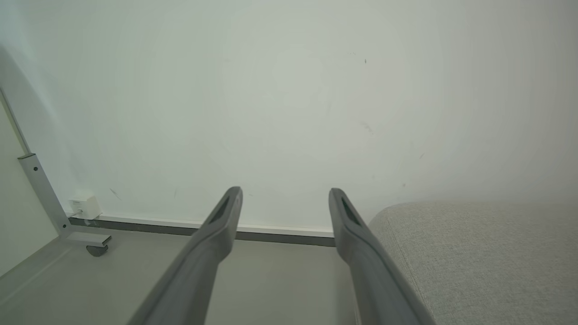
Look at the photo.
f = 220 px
The depth of the spot at 352,23 is 50 cm.
The depth of the spot at 169,199 is 80 cm.
The depth of the spot at 321,183 is 69 cm.
